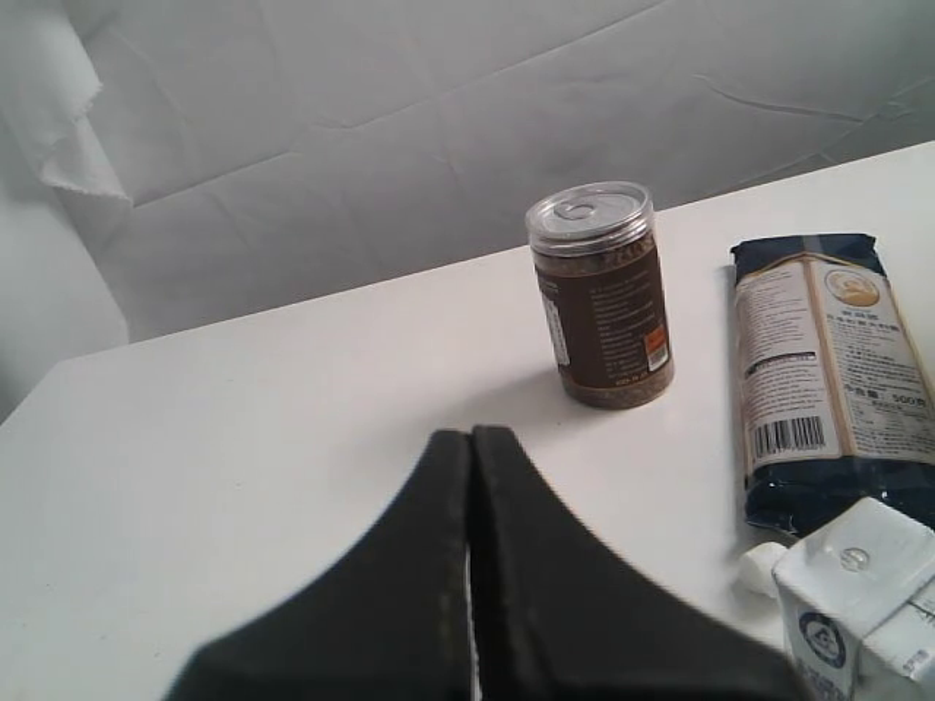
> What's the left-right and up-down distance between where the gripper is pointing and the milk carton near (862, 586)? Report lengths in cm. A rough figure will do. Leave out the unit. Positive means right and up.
11, -7
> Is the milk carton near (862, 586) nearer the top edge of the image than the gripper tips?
no
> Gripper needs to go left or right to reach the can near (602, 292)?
right
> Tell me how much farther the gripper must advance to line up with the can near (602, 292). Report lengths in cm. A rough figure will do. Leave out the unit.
26
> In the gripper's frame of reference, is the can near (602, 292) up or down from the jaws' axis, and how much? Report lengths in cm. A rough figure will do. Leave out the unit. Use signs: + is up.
-5
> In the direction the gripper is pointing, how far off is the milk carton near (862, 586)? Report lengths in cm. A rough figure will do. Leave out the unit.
7
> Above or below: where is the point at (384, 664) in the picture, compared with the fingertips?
below
